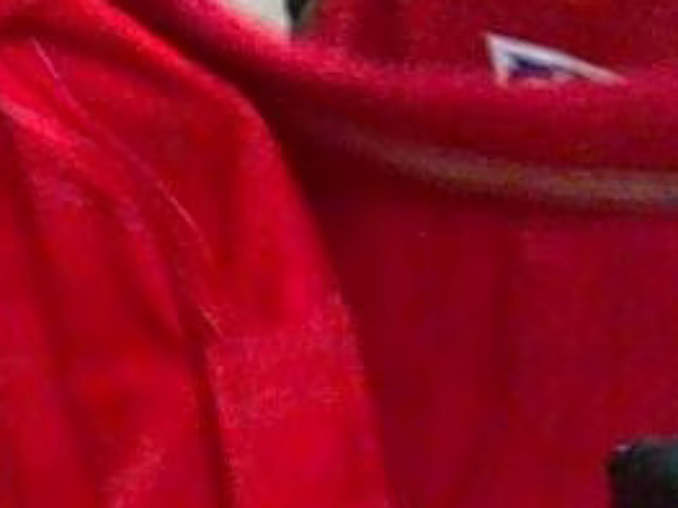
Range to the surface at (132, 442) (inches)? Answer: Its depth is about 9.3 in.
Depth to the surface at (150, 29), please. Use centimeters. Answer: Estimated at 21.2 cm.
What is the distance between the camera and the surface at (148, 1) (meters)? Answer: The depth is 0.212 m.
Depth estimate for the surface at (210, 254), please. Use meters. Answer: Roughly 0.218 m.
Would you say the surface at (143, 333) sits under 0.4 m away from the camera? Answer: Yes
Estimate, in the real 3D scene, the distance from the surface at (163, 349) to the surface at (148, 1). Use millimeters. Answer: roughly 73 mm
